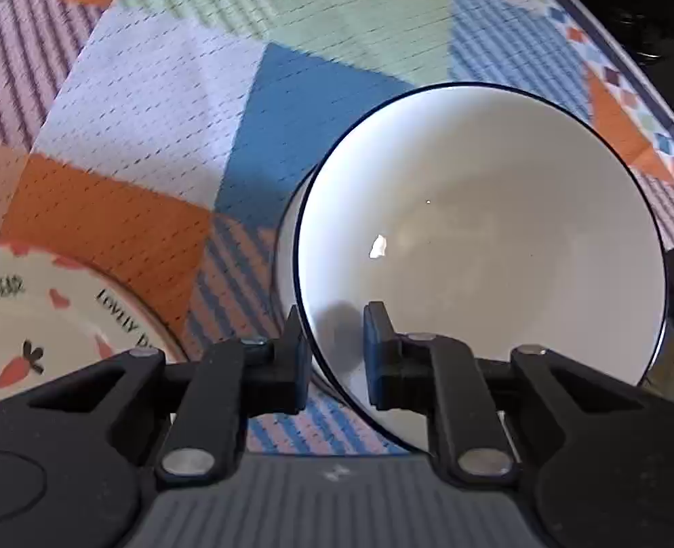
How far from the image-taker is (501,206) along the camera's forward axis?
6.68 inches

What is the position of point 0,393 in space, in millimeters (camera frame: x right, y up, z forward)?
(-166, -66, 208)

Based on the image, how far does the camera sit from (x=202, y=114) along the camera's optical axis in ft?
0.94

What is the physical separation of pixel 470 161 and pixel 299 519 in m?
0.14

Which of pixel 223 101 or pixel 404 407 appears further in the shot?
pixel 223 101

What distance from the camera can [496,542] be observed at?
5.1 centimetres

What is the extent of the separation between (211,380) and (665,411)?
0.08 m

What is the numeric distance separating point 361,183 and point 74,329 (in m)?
0.16

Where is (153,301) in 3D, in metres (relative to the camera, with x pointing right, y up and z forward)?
(-0.097, -0.016, 0.257)

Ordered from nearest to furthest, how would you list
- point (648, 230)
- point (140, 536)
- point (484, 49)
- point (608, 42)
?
1. point (140, 536)
2. point (648, 230)
3. point (484, 49)
4. point (608, 42)

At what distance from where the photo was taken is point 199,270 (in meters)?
0.27

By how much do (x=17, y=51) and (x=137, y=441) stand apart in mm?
326

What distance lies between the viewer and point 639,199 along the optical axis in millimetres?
144

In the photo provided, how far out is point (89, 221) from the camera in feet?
0.85

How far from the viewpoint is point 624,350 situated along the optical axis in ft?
0.46

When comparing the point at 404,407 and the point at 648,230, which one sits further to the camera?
the point at 648,230

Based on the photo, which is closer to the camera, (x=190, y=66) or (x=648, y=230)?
(x=648, y=230)

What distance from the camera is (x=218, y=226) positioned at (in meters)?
0.27

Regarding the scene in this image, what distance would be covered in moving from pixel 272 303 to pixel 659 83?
1.566 feet

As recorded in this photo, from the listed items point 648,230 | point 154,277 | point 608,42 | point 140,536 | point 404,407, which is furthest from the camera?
point 608,42

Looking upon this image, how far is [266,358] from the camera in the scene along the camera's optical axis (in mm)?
102

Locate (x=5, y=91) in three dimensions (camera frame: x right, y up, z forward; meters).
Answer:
(-0.222, 0.113, 0.268)

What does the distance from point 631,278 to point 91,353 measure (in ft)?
0.74
